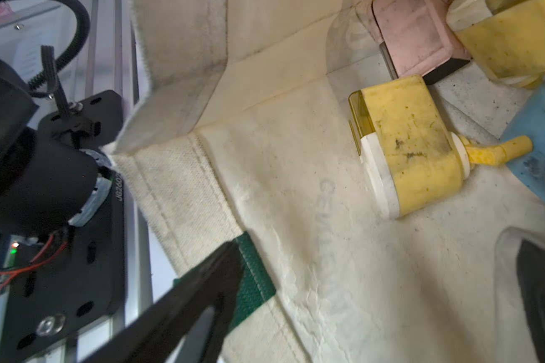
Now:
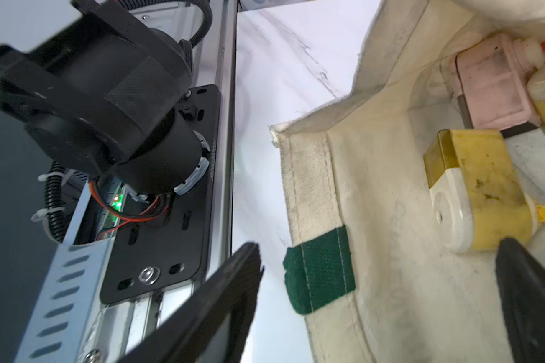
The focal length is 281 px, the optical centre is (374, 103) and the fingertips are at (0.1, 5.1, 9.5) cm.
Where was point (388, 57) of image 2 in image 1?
[204, 23]
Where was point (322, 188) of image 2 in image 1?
[206, 200]
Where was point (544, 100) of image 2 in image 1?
[462, 30]
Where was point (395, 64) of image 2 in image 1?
[227, 29]
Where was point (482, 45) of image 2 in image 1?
out of view
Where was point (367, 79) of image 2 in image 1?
[177, 61]
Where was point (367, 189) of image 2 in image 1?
[278, 179]
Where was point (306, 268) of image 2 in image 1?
[203, 292]
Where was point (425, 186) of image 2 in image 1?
[355, 154]
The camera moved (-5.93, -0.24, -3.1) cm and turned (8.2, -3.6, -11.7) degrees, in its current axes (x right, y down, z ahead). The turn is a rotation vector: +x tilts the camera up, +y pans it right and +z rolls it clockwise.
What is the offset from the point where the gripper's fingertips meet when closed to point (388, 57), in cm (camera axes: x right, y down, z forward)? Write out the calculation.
Match in image 1: (204, 23)
Lens distortion: small
Corrected for the turn = (204, 23) rotated by (-8.2, 3.6, 11.7) degrees = (247, 38)
Shift in x = 247 - 388 = -141 px
Pixels from centre = 247 - 374 = -127 px
Depth = (focal length * move right - pixels from centre * move ahead) / shift = (281 * (-5.93) - (-127) * (-3.1)) / (-141) = (-1666.33 - 393.7) / (-141) = -2060.03 / (-141) = 14.6 cm
Right of the camera ~ 0.7 cm
Down from the camera ~ -2.2 cm
From the fingertips = (right, down, depth) - fingertips = (0.7, -2.2, 14.6) - (0.1, 5.1, 9.5) = (0.6, -7.3, 5.1) cm
Between the fingers? no
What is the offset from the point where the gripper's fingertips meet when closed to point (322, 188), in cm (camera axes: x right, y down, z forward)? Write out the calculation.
Match in image 1: (206, 200)
Lens distortion: small
Corrected for the turn = (206, 200) rotated by (-8.2, 3.6, 11.7) degrees = (201, 207)
Shift in x = 201 - 322 = -121 px
Pixels from centre = 201 - 374 = -173 px
Depth = (focal length * move right - pixels from centre * move ahead) / shift = (281 * (-5.93) - (-173) * (-3.1)) / (-121) = (-1666.33 - 536.3) / (-121) = -2202.63 / (-121) = 18.2 cm
Right of the camera ~ -3.4 cm
Down from the camera ~ 5.2 cm
From the fingertips = (right, down, depth) - fingertips = (-3.4, 5.2, 18.2) - (0.1, 5.1, 9.5) = (-3.5, 0.1, 8.7) cm
Between the fingers? no
